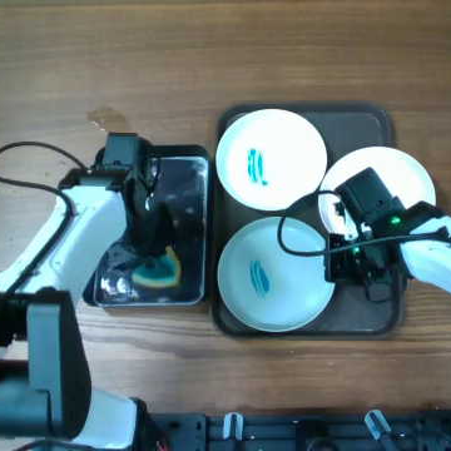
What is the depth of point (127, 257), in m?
0.786
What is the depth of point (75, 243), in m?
0.521
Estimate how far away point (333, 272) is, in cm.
78.7
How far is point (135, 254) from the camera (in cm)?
78.7
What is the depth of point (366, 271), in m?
0.776
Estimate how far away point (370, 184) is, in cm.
70.5
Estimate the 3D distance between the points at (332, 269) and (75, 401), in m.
0.407
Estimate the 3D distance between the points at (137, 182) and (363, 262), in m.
0.313
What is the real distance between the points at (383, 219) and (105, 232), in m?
0.325
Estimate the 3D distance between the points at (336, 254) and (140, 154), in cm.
29.5
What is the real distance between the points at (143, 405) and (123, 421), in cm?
6.1
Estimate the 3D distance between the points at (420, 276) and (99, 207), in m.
0.345
